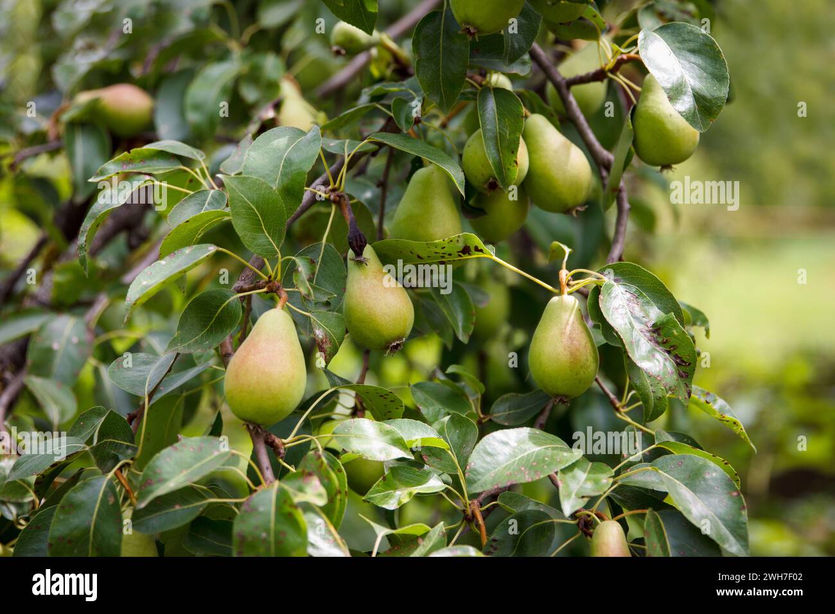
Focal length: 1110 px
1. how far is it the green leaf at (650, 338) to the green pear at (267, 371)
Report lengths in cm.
27.6 centimetres
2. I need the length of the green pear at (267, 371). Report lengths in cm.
It's about 8.0 centimetres long.
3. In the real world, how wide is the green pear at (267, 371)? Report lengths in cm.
Best guess: 5.4 centimetres.
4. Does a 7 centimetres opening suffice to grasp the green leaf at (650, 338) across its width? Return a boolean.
True
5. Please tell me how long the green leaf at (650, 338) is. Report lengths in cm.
Maybe 9.9 centimetres.
